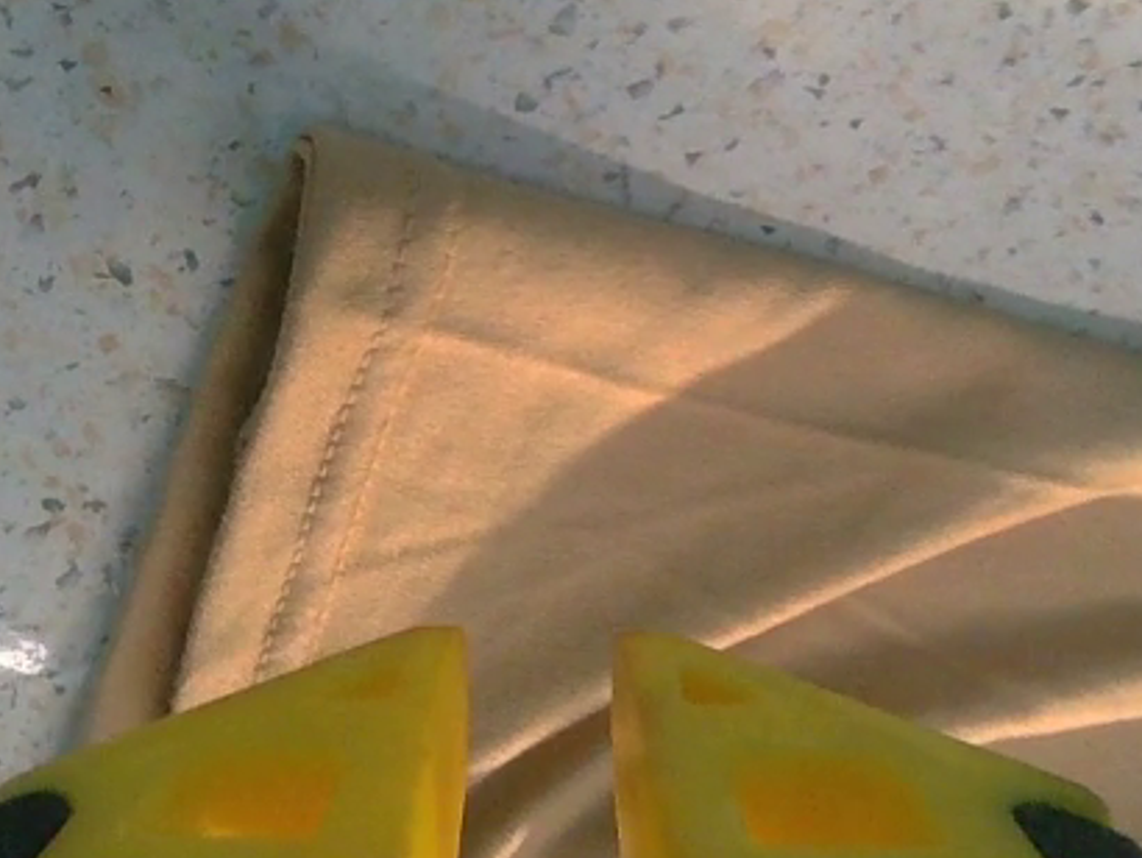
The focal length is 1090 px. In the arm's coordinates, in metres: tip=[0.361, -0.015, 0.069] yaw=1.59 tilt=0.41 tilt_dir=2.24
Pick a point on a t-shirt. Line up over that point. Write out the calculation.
T-shirt: pixel (803, 516)
Going straight down, the gripper lands at: (409, 468)
Gap right in the picture ≈ 0.061 m
Gap up in the picture ≈ -0.016 m
Picture right, in the arm's axes = (cos(yaw), sin(yaw)) = (cos(1.59), sin(1.59)) = (-0.019, 1.000)
Picture up, in the arm's axes = (-sin(yaw), cos(yaw)) = (-1.000, -0.019)
Move = gap right × picture right + gap up × picture up = 0.061 × (-0.019, 1.000) + (-0.016) × (-1.000, -0.019) = (0.015, 0.061) m
Target = tip + move = (0.361, -0.015) + (0.015, 0.061) = (0.376, 0.046) m
Distance to move = √(0.015² + 0.061²) = 0.063 m
Lined up to begin with (within 0.02 m)? 0.063 ≥ 0.02, so no
